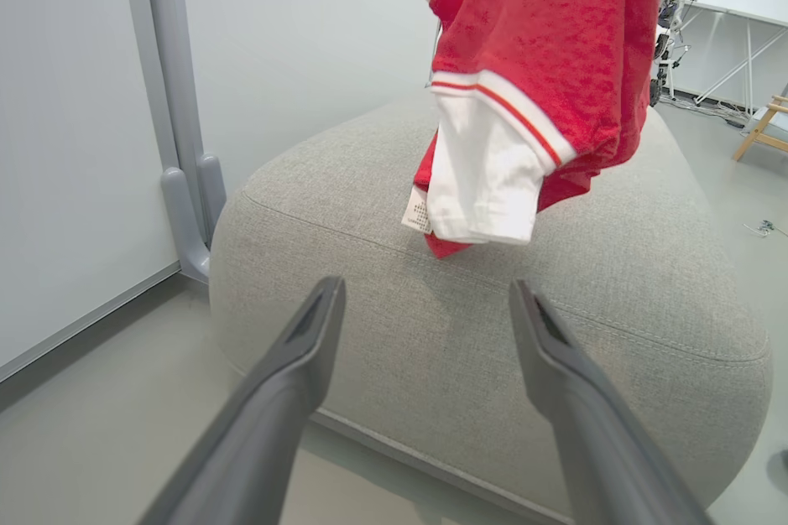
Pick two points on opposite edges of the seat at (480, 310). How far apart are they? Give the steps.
True size: about 52.6 cm
Opposite edges: (209, 291), (763, 330)
Size in pixels = sqrt((763 - 209)^2 + (330 - 291)^2) = 555 px
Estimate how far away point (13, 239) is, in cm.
43.8
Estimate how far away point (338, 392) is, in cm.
42.2
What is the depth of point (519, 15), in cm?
22.7
